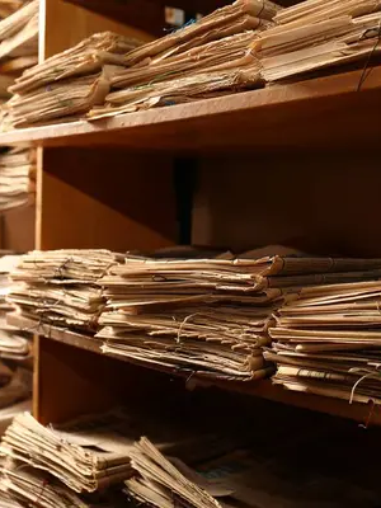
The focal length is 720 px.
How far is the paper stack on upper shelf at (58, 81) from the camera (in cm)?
153.4
